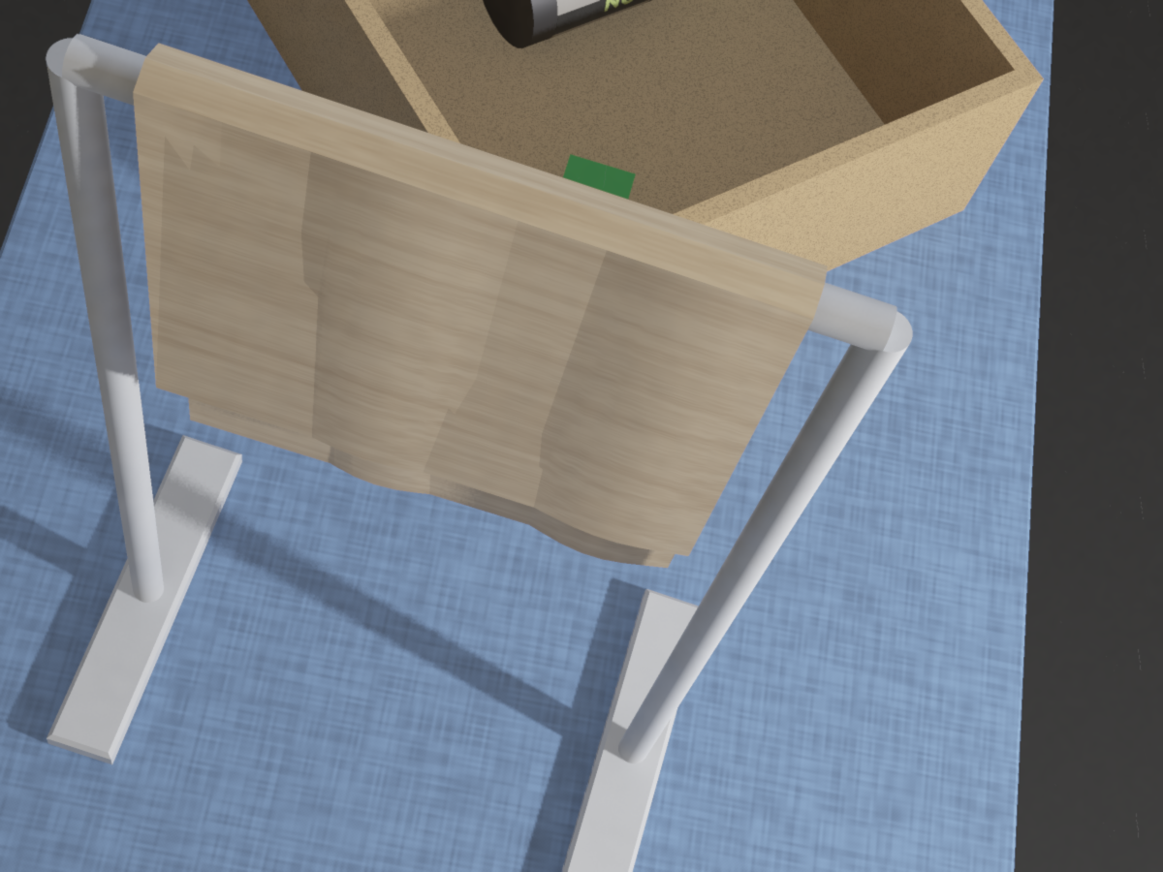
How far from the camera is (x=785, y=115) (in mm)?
1043

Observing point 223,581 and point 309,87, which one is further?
point 309,87

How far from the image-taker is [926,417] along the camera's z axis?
97.2 cm

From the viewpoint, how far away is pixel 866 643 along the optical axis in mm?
908

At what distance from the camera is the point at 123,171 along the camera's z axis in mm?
963

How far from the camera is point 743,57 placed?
1057 mm

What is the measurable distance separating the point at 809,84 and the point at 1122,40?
4.044ft

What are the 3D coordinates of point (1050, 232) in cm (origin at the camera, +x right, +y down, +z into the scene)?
(51.1, -22.2, 201.0)

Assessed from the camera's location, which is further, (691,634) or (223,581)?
(223,581)

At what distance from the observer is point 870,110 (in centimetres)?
105.4

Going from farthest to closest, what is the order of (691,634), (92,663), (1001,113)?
(1001,113) → (92,663) → (691,634)

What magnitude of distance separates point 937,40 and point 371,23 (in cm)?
30.4

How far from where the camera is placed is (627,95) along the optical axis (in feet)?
3.386

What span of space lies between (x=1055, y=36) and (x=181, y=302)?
174.8 cm

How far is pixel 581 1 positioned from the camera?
3.283 feet

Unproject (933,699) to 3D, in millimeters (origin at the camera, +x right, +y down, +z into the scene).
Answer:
(172, 129, 901)

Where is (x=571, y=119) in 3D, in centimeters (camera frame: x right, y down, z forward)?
(-0.6, -17.5, 101.9)

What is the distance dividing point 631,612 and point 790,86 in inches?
13.36

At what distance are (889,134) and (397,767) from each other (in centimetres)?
38.4

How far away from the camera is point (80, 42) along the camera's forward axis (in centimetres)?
50.0

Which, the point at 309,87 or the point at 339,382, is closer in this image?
the point at 339,382

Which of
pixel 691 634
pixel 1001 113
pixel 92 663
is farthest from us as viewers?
pixel 1001 113

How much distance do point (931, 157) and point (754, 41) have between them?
0.555ft
